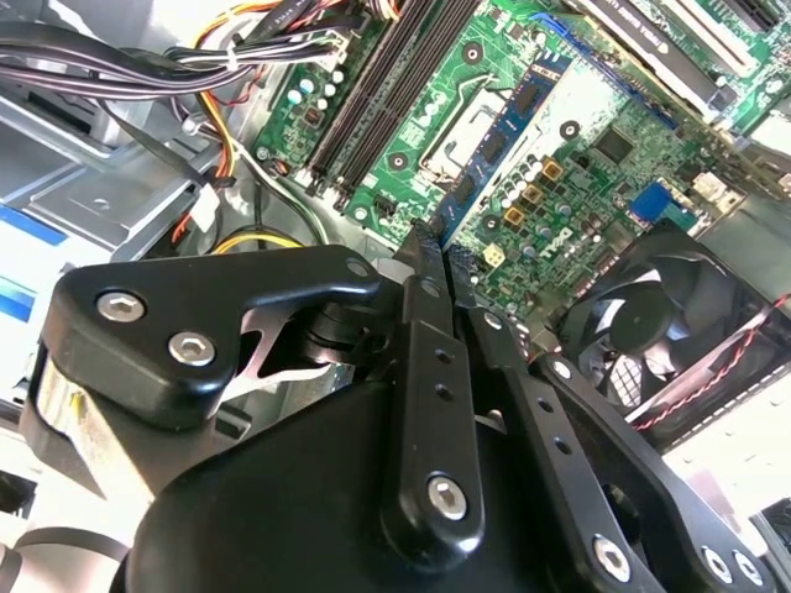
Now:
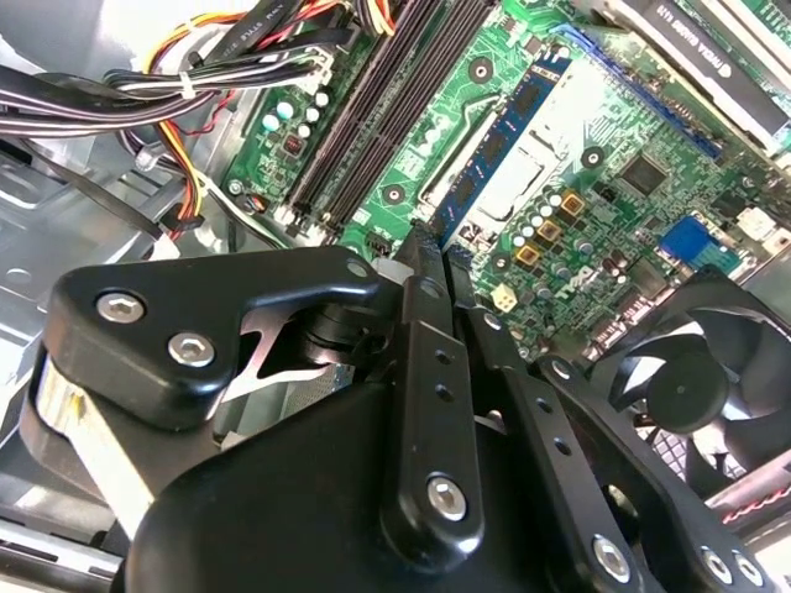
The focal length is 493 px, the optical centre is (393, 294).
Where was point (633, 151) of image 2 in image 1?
[604, 124]
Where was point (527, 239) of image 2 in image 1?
[513, 201]
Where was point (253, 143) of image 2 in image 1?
[279, 116]
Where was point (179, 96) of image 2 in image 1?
[224, 69]
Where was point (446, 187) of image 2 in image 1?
[443, 155]
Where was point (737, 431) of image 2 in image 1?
[680, 351]
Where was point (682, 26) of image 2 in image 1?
[627, 12]
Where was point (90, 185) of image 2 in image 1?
[151, 141]
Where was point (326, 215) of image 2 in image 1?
[340, 179]
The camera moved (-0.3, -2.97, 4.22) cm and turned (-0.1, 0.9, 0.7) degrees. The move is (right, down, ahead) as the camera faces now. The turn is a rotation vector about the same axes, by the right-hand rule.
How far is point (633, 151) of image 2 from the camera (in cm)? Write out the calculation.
Same point in image 1: (604, 124)
Lens distortion: small
With the camera's turn undone = (604, 124) rotated by (0.1, -0.9, -0.7) degrees = (593, 122)
Disparity in x = 593 − 633 = -40 px
Pixels from centre = 593 − 393 = 200 px
Depth = (focal length × move right − pixels from centre × move ahead) ÷ disparity = (493 × (-0.3) − 200 × 4.22) ÷ (-40) = (-147.9 − 844) ÷ (-40) = -991.9 ÷ (-40) = 24.8 cm
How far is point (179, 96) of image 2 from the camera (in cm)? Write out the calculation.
Same point in image 1: (224, 69)
Lens distortion: small
With the camera's turn undone = (224, 69) rotated by (0.1, -0.9, -0.7) degrees = (212, 69)
Disparity in x = 212 − 179 = 33 px
Pixels from centre = 212 − 393 = -181 px
Depth = (focal length × move right − pixels from centre × move ahead) ÷ disparity = (493 × (-0.3) − (-181) × 4.22) ÷ 33 = (-147.9 − (-763.82)) ÷ 33 = 615.92 ÷ 33 = 18.7 cm
